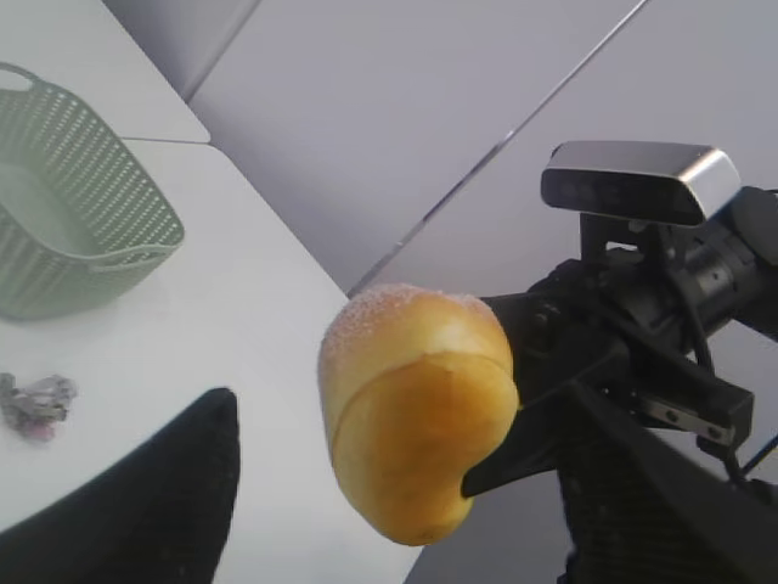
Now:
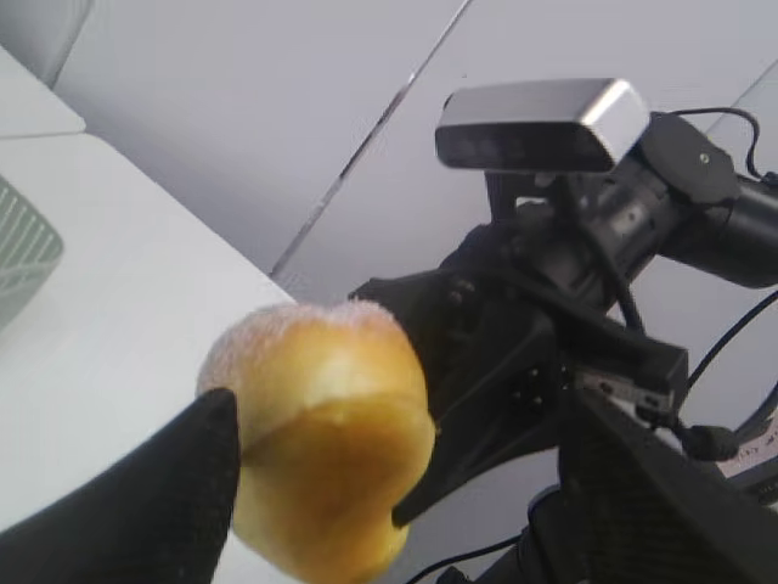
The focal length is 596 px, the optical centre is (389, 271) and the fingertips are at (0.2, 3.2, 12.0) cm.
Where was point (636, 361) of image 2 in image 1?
[702, 396]
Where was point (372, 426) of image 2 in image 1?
[474, 379]
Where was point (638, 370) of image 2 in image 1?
[704, 404]
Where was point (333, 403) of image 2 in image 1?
[448, 353]
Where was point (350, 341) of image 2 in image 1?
[463, 314]
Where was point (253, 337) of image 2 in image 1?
[384, 300]
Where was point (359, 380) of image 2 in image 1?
[468, 342]
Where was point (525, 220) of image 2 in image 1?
[614, 262]
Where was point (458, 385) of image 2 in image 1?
[531, 391]
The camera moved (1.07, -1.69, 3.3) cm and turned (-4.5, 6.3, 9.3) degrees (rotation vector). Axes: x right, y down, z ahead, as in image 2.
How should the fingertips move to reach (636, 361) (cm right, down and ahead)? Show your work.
Same point in image 1: (702, 396)
Lens distortion: small
Without the rotation = (702, 396) rotated by (4.5, -6.3, -9.3) degrees = (631, 299)
Shift in y = 299 − 361 = -62 px
Pixels from centre = 299 − 271 = 28 px
Depth = (focal length × move down − pixels from centre × move ahead) ÷ shift = (596 × (-1.69) − 28 × 3.3) ÷ (-62) = (-1007.24 − 92.4) ÷ (-62) = -1099.64 ÷ (-62) = 17.7 cm
Right of the camera = (x − centre x) × depth ÷ focal length = (636 − 389) × 17.7 ÷ 596 = 7.3 cm
Down from the camera = (y − centre y) × depth ÷ focal length = (361 − 271) × 17.7 ÷ 596 = 2.7 cm
From the fingertips = (right, down, depth) − fingertips = (7.3, 2.7, 17.7) − (0.2, 3.2, 12.0) = (7.1, -0.5, 5.7) cm
Would the fingertips close on that exact spot? no
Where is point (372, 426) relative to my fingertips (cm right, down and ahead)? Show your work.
Same point in image 1: (474, 379)
Lens distortion: small
Without the rotation = (474, 379) rotated by (4.5, -6.3, -9.3) degrees = (420, 321)
Shift in y = 321 − 426 = -105 px
Pixels from centre = 321 − 271 = 50 px
Depth = (focal length × move down − pixels from centre × move ahead) ÷ shift = (596 × (-1.69) − 50 × 3.3) ÷ (-105) = (-1007.24 − 165) ÷ (-105) = -1172.24 ÷ (-105) = 11.2 cm
Right of the camera = (x − centre x) × depth ÷ focal length = (372 − 389) × 11.2 ÷ 596 = -0.3 cm
Down from the camera = (y − centre y) × depth ÷ focal length = (426 − 271) × 11.2 ÷ 596 = 2.9 cm
From the fingertips = (right, down, depth) − fingertips = (-0.3, 2.9, 11.2) − (0.2, 3.2, 12.0) = (-0.5, -0.3, -0.8) cm
Would the fingertips close on that exact spot? yes
